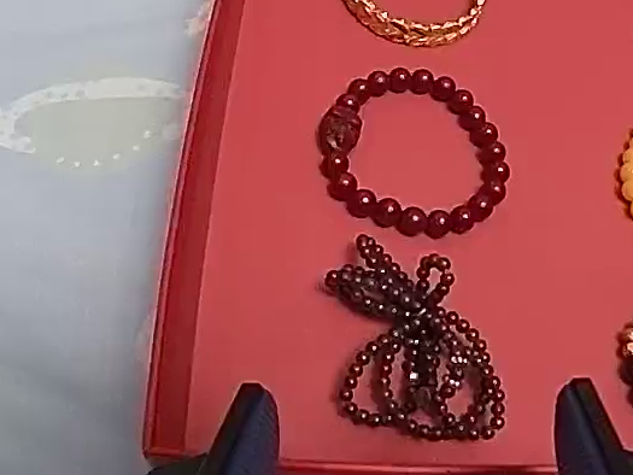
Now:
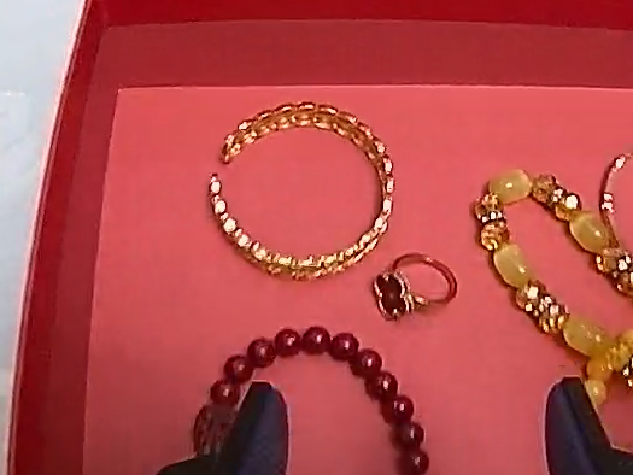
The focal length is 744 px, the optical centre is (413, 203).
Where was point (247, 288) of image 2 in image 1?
[367, 44]
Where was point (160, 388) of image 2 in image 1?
[292, 105]
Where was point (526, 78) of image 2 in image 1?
out of view
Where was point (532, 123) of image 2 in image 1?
out of view
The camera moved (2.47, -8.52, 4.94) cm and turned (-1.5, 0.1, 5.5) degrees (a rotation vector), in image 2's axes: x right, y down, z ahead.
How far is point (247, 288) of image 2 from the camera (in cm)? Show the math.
Match in image 1: (367, 44)
Lens distortion: small
Without the rotation = (367, 44) rotated by (1.5, -0.1, -5.5) degrees = (349, 29)
Shift in y = 29 - 288 = -259 px
Pixels from centre = 29 - 203 = -174 px
Depth = (focal length · move down - pixels from centre · move ahead) / shift = (744 · (-8.52) - (-174) · 4.94) / (-259) = (-6338.88 - (-859.56)) / (-259) = -5479.32 / (-259) = 21.2 cm
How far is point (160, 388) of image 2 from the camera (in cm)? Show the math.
Match in image 1: (292, 105)
Lens distortion: too large to triangulate
Depth ≈ 18.7 cm
